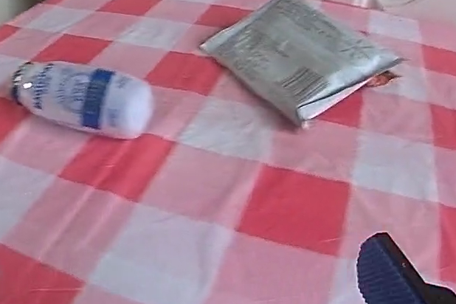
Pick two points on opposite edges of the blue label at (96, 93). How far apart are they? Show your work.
Real size: about 3.7 cm
Edge pixels: (87, 128), (103, 69)
Apparent size = sqrt((103 - 87)^2 + (128 - 69)^2) = 61 px
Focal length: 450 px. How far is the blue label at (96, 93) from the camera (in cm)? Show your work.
Distance from the camera = focal length * real size / apparent size = 450 * 3.7 / 61 = 27.3 cm
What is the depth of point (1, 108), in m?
0.33
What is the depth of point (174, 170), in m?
0.27
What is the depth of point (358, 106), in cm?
31.3
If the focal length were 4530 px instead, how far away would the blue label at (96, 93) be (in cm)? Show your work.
Distance from the camera = focal length * real size / apparent size = 4530 * 3.7 / 61 = 274.8 cm
